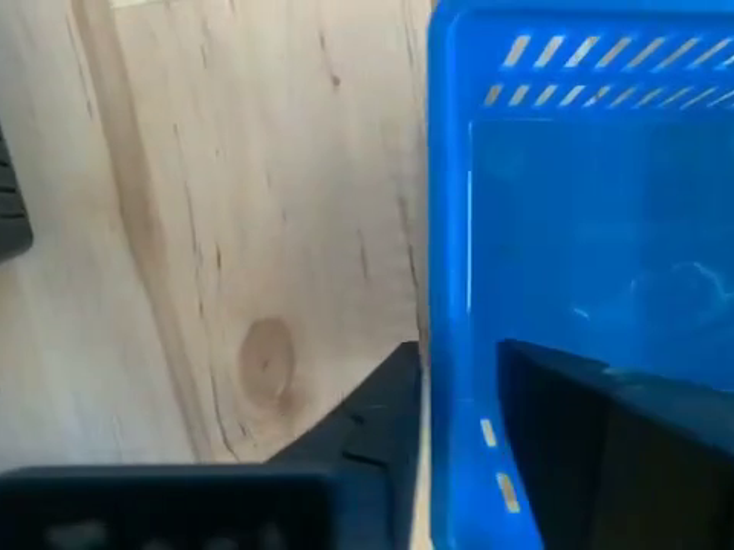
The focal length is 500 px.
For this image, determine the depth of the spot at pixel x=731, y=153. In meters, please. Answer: 0.140 meters.
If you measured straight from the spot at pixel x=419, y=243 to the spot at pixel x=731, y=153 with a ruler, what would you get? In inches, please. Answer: 3.9 inches.
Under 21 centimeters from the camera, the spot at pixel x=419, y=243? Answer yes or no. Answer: Yes.
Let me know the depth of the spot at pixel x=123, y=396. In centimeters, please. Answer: 15.8 centimeters.
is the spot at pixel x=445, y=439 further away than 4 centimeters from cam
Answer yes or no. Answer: Yes.
